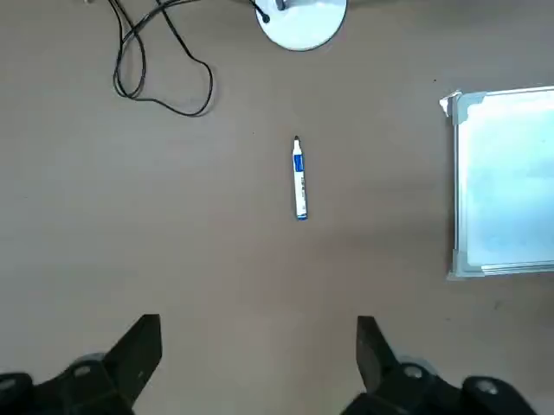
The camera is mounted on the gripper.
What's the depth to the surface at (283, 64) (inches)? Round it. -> The depth is 21in.
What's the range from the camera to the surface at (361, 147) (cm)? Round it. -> Roughly 55cm.
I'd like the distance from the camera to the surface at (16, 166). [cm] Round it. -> About 58cm.
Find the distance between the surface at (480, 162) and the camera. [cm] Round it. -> The camera is 53cm from the surface at (480, 162).
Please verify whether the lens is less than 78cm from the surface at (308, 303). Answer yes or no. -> Yes.
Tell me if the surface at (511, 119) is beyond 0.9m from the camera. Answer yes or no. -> No.
